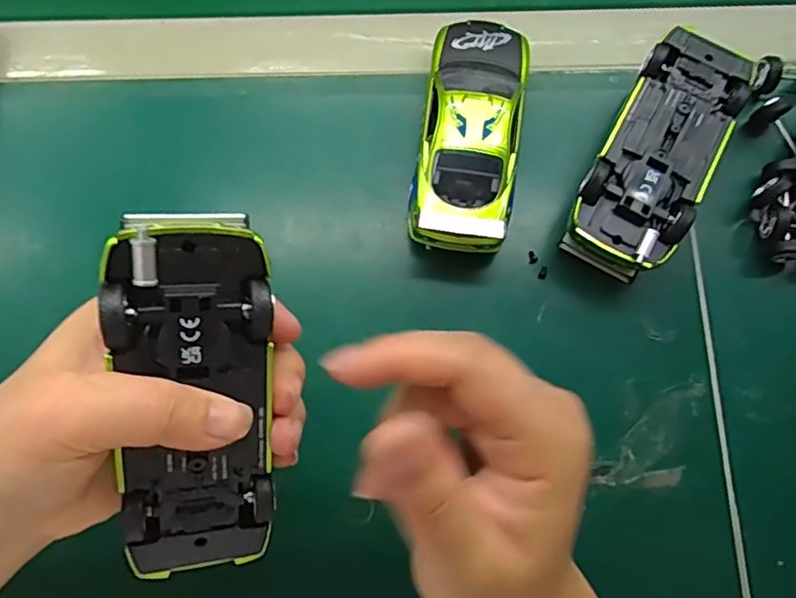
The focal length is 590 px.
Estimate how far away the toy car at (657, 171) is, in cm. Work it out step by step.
Opposite edges: (716, 45), (602, 271)
Physical size ≈ 13.1 cm
Size in pixels = √((716 − 602)² + (271 − 45)²) = 253 px
Depth = focal length × physical size ÷ size in pixels = 590 × 13.1 ÷ 253 = 30.5 cm
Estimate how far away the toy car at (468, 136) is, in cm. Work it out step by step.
Opposite edges: (482, 20), (455, 251)
Physical size ≈ 12.2 cm
Size in pixels = √((482 − 455)² + (251 − 20)²) = 233 px
Depth = focal length × physical size ÷ size in pixels = 590 × 12.2 ÷ 233 = 30.9 cm
